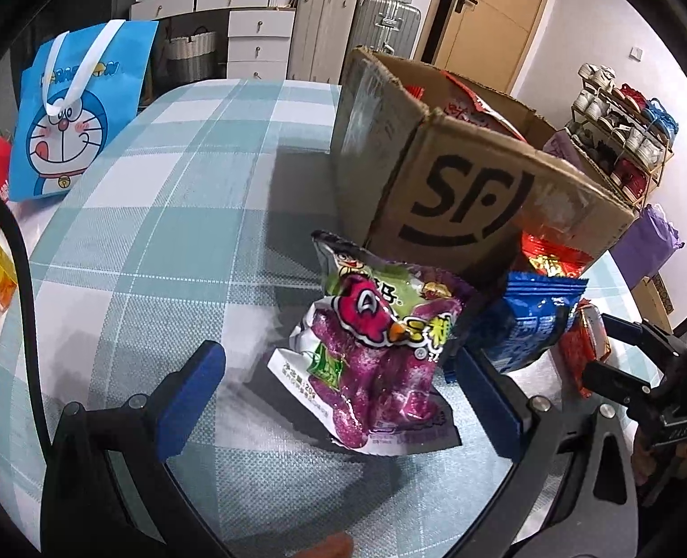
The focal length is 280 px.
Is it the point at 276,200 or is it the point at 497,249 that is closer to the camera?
the point at 497,249

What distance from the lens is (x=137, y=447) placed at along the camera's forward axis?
0.044m

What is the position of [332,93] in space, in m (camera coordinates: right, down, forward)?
(-0.020, -0.354, 0.442)

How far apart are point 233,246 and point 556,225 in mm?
234

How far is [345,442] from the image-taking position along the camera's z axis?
4.14 inches

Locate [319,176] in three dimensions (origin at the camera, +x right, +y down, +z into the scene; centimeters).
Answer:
(-2.4, -10.5, 26.8)

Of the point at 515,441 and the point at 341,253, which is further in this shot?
the point at 341,253

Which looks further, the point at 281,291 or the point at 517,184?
the point at 281,291

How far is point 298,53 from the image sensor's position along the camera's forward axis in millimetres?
1415

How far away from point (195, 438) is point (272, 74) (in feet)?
7.009

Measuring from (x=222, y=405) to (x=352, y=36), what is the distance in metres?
2.122

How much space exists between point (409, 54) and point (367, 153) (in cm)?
207.9

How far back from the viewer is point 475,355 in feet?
0.322

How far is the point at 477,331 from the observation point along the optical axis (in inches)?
5.58

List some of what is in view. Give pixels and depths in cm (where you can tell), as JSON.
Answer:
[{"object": "shoe rack", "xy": [625, 132]}, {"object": "cardboard SF box", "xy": [482, 207], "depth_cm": 13.0}, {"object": "blue Doraemon bag", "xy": [75, 112]}, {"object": "red packet", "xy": [553, 261], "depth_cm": 14.8}, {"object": "blue packet", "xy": [530, 322], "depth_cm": 12.1}]

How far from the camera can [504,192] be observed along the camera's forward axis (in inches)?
4.77

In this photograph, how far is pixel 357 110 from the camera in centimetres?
18.2

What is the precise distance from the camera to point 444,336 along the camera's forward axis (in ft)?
0.402
